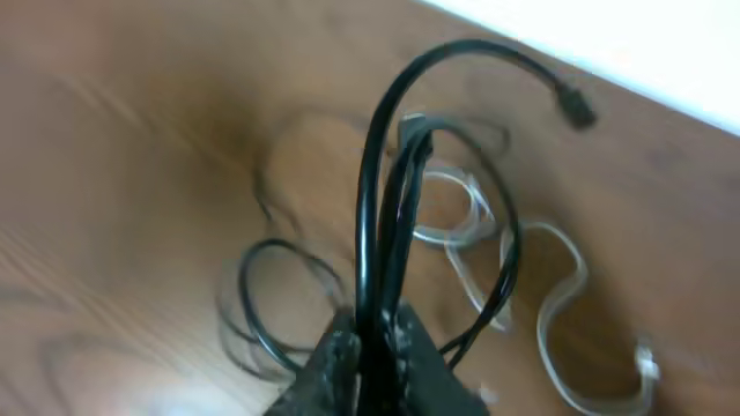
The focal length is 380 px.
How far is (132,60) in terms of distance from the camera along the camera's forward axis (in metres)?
0.431

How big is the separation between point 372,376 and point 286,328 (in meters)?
0.281

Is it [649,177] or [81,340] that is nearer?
[81,340]

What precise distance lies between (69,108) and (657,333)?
65.4 cm

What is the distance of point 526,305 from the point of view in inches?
14.44

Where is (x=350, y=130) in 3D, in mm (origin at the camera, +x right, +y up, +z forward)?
(-18, 85, 420)

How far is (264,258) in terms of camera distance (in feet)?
1.192

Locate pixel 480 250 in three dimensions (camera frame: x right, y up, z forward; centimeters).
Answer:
(11.6, -4.5, 38.3)

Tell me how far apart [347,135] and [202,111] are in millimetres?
163

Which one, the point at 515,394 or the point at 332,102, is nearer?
the point at 515,394

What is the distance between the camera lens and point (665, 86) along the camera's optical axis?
44.5 cm

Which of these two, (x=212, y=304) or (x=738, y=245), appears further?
(x=738, y=245)

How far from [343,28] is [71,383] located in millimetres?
461

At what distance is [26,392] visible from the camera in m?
0.309

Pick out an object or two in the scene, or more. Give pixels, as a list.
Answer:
- white cable (560, 296)
- black cable (372, 186)

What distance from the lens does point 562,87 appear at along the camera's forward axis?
18.20 inches

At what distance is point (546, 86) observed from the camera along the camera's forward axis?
1.514 ft

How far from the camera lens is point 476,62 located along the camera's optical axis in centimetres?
46.6
